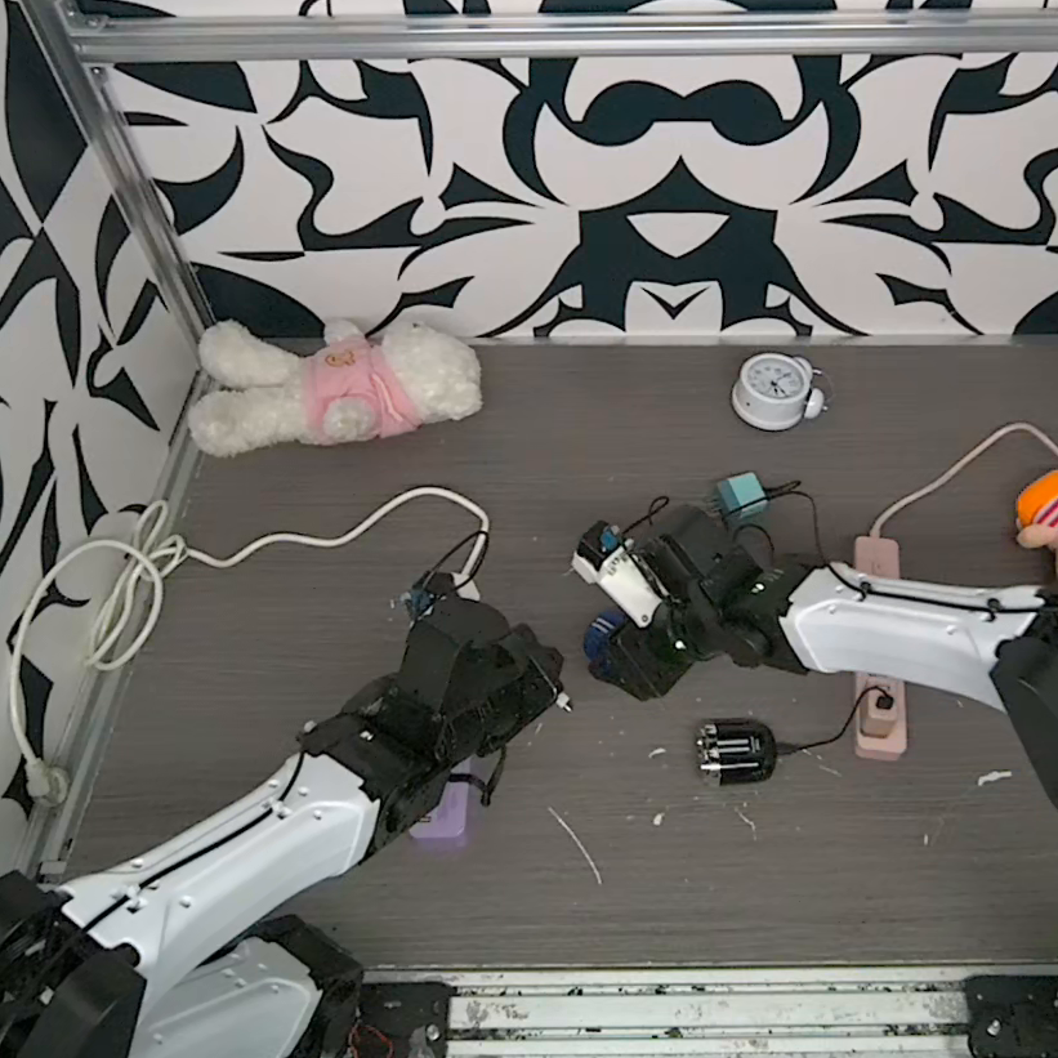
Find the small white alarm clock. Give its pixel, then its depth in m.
(771, 389), 1.126 m
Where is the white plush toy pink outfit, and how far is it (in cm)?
(257, 396), 103.3 cm
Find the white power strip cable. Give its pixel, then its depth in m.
(43, 780), 0.891 m
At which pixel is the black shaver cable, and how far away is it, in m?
(884, 700), 0.843 m
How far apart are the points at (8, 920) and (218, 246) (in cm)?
86.4
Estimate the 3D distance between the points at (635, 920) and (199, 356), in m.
0.736
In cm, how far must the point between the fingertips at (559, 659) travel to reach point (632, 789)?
13.4
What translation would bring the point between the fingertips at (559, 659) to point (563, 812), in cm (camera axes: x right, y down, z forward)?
0.4, 13.4, -0.5
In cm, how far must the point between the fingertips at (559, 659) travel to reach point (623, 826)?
15.6
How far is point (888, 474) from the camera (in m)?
1.082
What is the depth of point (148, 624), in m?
0.968
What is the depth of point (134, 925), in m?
0.457
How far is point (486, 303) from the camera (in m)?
1.210
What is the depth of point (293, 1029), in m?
0.623
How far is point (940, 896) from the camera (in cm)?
82.8
